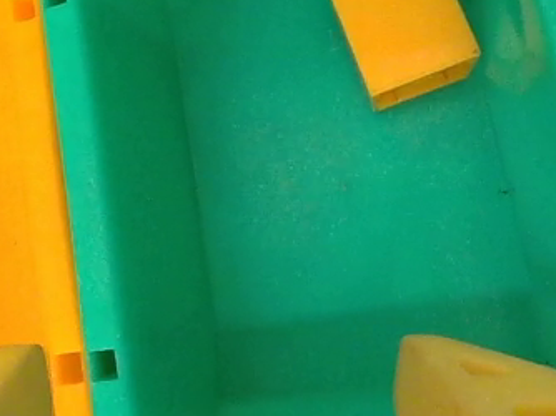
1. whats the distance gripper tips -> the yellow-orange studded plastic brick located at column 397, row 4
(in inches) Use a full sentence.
From the end effector fingertips to the yellow-orange studded plastic brick located at column 397, row 4 it is 4.9 in.
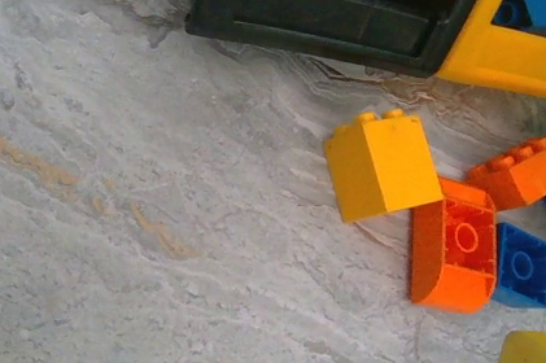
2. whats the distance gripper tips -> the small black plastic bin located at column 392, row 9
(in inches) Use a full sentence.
From the end effector fingertips to the small black plastic bin located at column 392, row 9 it is 6.7 in.
